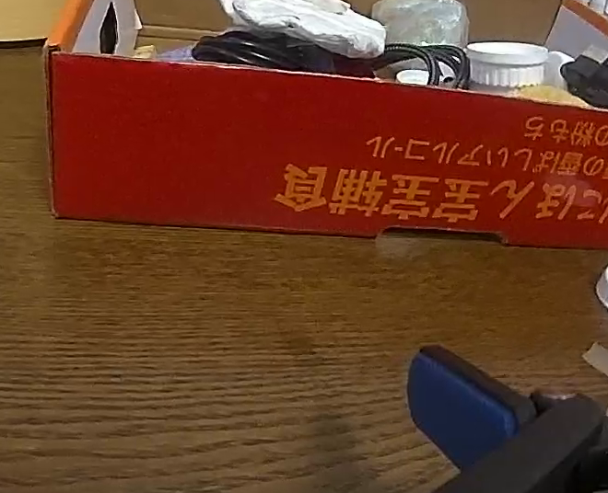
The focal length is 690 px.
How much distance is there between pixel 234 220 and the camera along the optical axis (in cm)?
27.2

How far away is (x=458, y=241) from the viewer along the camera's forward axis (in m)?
0.298

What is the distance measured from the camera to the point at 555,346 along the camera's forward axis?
251mm

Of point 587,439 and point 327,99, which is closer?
point 587,439

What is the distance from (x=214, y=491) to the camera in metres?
0.177

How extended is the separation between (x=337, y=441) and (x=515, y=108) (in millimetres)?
142

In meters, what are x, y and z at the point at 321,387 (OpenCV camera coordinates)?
(0.006, 0.045, 0.216)

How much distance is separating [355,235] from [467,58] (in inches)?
4.46

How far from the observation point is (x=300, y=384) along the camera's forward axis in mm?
215

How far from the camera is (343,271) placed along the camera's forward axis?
0.266 m

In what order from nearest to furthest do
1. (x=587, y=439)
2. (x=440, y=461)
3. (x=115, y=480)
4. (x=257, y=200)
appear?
(x=587, y=439)
(x=115, y=480)
(x=440, y=461)
(x=257, y=200)

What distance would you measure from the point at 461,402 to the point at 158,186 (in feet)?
0.548

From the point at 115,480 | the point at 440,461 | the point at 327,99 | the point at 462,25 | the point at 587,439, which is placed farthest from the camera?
the point at 462,25

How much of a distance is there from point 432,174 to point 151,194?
0.362 ft

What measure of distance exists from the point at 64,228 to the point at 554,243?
214 millimetres

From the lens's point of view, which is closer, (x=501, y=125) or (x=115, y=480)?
(x=115, y=480)

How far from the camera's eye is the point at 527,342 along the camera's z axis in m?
0.249

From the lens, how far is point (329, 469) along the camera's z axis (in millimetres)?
190

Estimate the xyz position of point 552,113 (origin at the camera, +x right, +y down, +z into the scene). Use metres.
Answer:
(0.100, -0.050, 0.259)

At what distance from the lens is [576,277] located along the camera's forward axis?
291 mm

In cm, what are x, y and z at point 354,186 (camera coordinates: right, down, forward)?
(2.0, -2.3, 26.8)

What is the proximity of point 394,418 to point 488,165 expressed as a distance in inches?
4.49

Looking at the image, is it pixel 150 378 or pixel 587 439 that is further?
pixel 150 378
